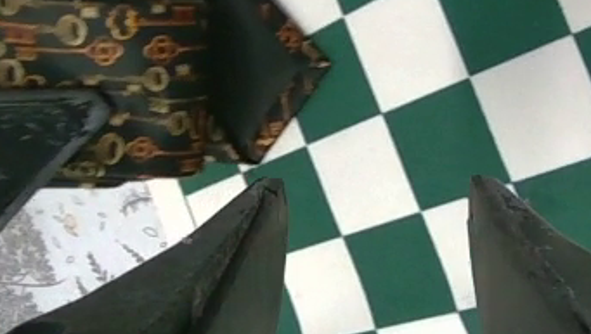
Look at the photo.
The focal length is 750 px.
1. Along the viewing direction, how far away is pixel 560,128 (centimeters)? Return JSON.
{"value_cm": 22.5}
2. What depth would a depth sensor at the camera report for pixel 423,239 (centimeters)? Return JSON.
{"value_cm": 26.5}
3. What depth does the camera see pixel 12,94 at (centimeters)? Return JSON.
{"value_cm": 25.8}
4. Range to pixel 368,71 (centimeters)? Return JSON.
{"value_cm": 26.3}
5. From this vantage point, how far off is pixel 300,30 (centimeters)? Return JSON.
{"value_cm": 27.6}
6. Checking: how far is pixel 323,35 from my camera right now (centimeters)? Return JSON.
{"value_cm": 27.1}
